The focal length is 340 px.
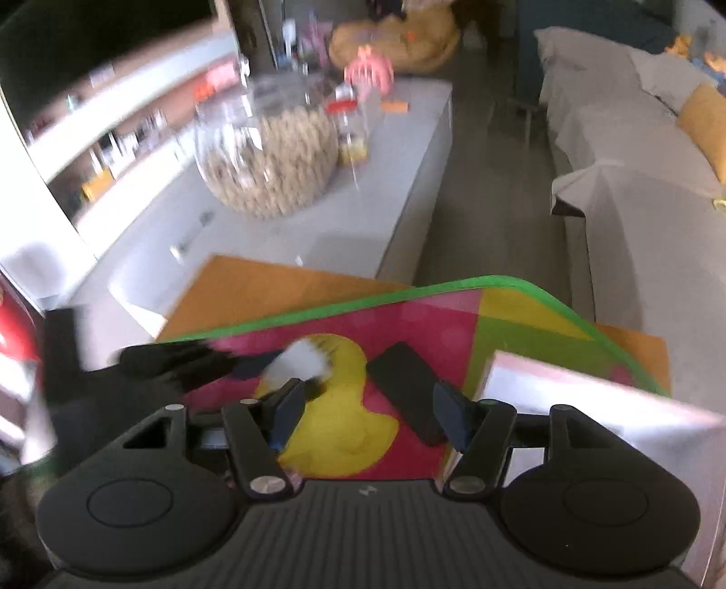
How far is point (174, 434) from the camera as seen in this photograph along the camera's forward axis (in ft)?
0.219

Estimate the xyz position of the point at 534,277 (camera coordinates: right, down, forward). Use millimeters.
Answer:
(502, -85, 931)

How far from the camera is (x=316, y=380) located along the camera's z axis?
0.255 meters

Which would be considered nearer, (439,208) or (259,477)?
(259,477)

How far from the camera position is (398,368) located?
259 millimetres

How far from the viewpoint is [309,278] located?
342 mm

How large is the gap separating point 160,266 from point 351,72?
79.7 cm

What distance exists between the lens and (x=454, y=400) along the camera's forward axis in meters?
0.108

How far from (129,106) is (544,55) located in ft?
7.484

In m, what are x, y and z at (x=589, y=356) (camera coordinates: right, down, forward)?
(0.186, 0.043, 0.238)

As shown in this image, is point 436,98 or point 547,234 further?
point 547,234

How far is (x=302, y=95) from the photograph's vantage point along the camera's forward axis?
19.18 inches

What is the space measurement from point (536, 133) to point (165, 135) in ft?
7.141

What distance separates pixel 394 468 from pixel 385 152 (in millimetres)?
688

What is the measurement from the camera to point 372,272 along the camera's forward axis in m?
0.496

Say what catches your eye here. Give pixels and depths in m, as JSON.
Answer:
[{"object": "black slab", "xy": [409, 390], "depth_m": 0.246}, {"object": "pale box", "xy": [590, 399], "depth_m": 0.163}]

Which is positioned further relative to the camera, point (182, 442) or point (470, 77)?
point (470, 77)

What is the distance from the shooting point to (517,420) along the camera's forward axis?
0.086 m
